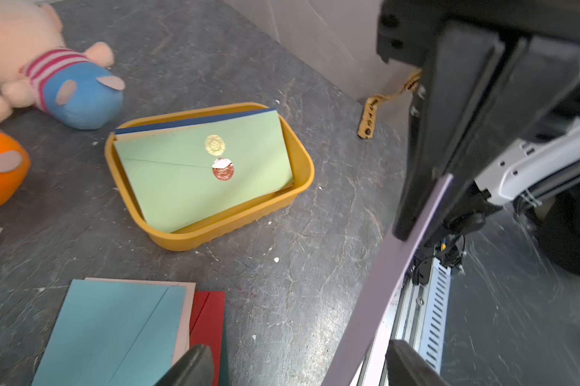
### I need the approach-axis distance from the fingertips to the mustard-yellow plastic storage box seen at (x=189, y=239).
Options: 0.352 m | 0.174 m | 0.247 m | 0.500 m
0.174 m

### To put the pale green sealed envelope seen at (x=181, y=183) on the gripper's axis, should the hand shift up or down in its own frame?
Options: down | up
down

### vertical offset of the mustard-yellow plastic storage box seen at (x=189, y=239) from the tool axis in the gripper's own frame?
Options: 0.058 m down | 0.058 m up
0.058 m down

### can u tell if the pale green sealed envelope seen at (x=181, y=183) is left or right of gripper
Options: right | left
left

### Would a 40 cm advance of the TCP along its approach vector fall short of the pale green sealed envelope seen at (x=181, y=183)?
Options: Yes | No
No

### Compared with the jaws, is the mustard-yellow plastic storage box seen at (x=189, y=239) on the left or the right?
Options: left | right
left

